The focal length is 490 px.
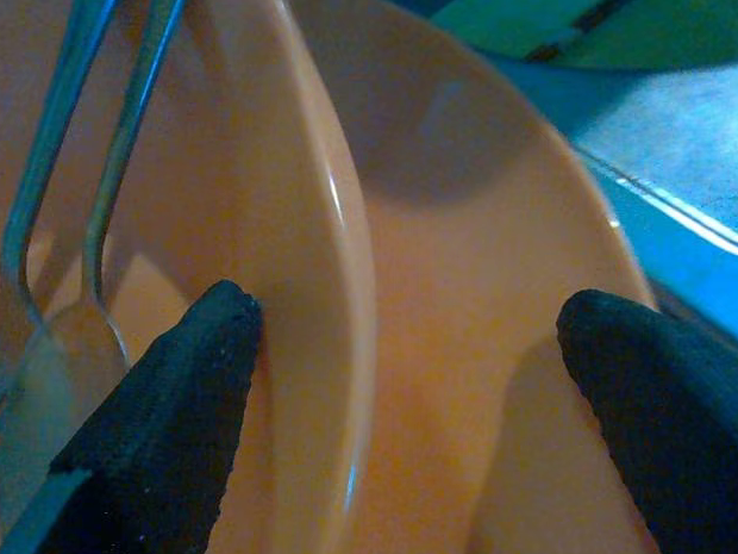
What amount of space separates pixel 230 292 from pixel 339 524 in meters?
0.047

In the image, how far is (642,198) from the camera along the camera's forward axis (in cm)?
12.7

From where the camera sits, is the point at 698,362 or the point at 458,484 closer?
the point at 698,362

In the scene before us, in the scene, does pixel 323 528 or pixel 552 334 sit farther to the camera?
pixel 552 334

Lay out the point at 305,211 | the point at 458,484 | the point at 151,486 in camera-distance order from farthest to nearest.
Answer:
the point at 458,484
the point at 305,211
the point at 151,486

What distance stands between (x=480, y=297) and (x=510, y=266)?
0.010 meters

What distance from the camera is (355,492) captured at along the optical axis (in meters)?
0.068

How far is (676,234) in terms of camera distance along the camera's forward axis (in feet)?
0.397

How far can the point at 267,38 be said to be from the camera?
85mm

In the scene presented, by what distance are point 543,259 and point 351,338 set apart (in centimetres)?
6.1

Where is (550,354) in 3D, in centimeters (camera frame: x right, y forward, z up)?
(4.0, 10.5, -1.7)

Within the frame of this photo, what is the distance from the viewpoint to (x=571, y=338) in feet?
0.312

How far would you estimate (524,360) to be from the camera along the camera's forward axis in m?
0.106

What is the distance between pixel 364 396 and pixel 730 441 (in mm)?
47

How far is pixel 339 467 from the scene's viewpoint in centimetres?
6.8

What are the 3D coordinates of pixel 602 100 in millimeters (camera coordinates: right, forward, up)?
(70, 142, 53)

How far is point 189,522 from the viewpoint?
68 mm

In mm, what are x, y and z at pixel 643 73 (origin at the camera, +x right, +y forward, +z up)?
(84, 144, 62)

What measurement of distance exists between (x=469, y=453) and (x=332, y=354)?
47mm

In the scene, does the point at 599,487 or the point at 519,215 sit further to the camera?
the point at 519,215

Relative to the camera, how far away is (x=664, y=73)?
0.142m

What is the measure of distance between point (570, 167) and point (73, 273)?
5.22 inches

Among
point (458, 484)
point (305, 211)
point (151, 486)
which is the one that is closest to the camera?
point (151, 486)
